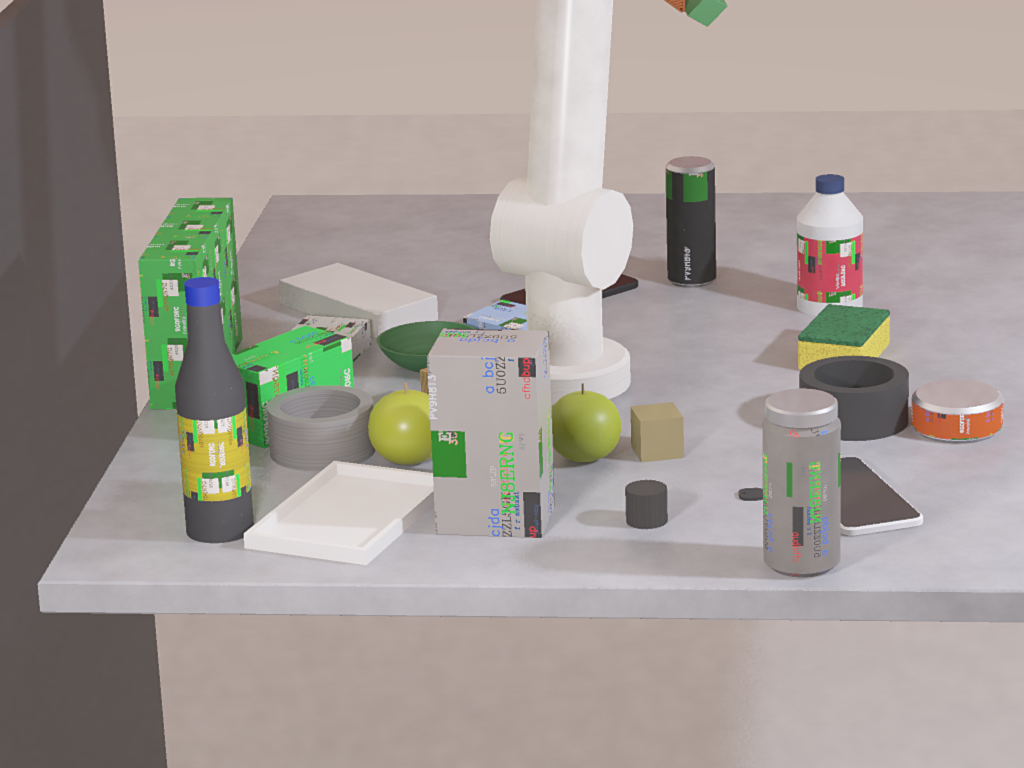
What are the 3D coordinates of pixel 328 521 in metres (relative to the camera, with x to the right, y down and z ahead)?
(-0.163, 0.122, 2.701)

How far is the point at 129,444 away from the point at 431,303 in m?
0.431

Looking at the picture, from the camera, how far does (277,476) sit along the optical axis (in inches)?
110.80

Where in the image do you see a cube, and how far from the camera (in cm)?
(657,432), 280.7 cm

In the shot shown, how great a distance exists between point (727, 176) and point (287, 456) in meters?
4.194

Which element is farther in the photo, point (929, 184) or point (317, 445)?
point (929, 184)

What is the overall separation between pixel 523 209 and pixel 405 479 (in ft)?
1.027

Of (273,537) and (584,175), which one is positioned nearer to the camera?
(273,537)

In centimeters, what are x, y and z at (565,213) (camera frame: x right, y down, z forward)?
(5.1, -16.2, 290.2)

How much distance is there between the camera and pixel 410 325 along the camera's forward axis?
3118mm

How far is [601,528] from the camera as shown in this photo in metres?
2.672

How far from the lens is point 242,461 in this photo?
2.661m

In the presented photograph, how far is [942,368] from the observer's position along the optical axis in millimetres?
3020

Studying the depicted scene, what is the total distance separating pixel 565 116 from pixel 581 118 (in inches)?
0.61

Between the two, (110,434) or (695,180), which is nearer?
(695,180)

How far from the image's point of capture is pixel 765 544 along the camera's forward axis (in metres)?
2.567

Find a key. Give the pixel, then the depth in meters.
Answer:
[751,494], 2.725 meters

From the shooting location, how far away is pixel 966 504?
2.693 metres

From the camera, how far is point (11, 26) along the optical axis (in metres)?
3.219
